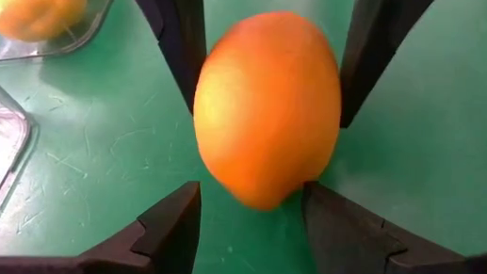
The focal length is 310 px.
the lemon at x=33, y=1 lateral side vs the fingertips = Left.
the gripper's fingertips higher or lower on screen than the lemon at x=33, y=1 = Lower.
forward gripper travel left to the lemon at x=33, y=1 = 0.121m.
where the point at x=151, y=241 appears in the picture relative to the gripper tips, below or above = Below.
